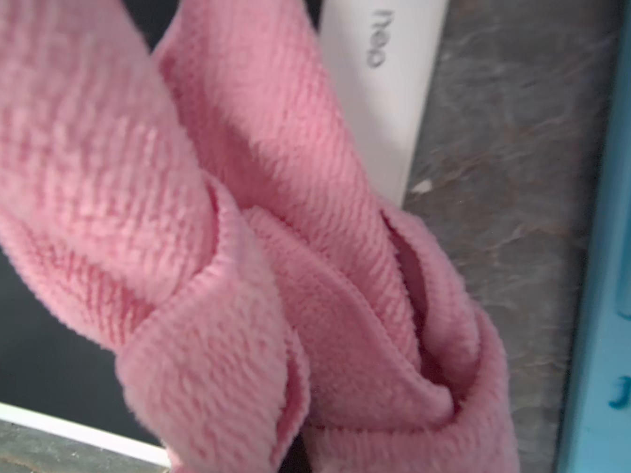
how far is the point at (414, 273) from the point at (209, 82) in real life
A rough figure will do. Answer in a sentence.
From the point at (209, 82) to the point at (414, 273) it is 7 cm.
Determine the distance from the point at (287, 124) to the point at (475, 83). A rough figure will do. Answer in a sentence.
A straight line from the point at (287, 124) to the point at (475, 83) would be 5 cm long.
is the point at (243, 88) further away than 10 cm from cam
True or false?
false
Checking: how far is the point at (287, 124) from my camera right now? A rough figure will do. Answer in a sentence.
From the look of it, the point at (287, 124) is 7 cm from the camera.
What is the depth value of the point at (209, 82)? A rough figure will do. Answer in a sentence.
The photo places the point at (209, 82) at a depth of 7 cm.
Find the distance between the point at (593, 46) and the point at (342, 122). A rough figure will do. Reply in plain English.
Straight-line distance, the point at (593, 46) to the point at (342, 122): 6 cm.
